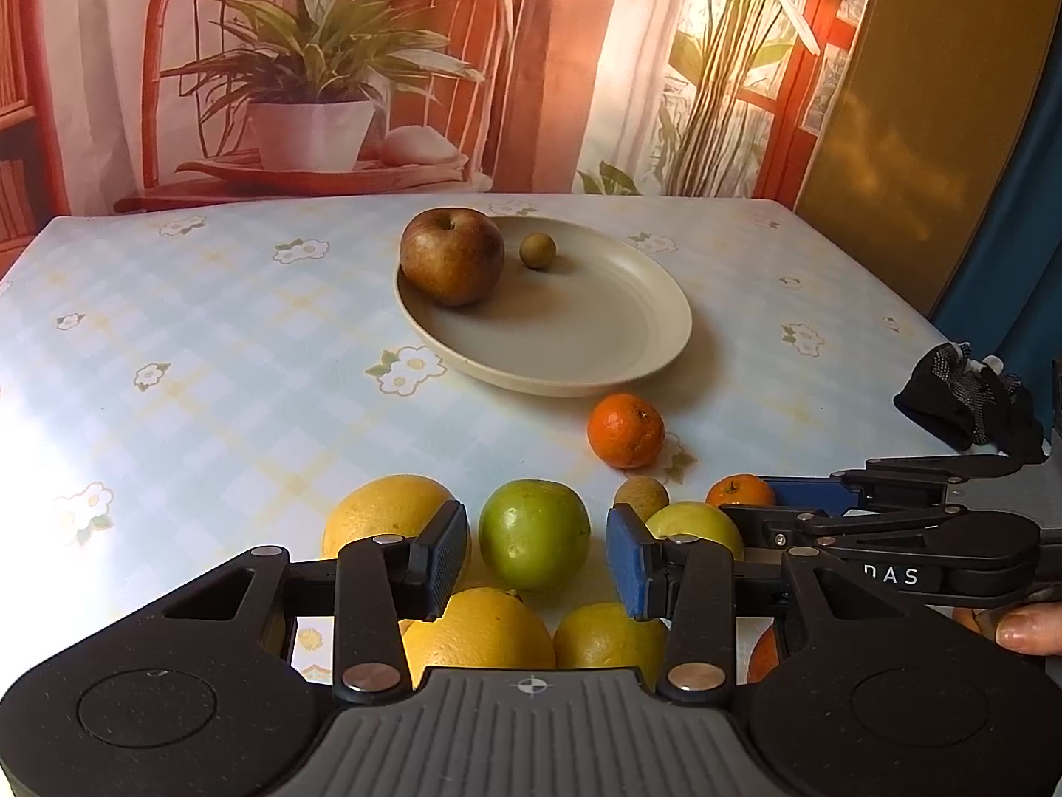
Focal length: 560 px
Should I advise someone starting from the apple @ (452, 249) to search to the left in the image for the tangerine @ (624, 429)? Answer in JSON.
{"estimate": "no"}
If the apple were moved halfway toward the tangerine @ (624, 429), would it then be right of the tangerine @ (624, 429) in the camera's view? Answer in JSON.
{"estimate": "no"}
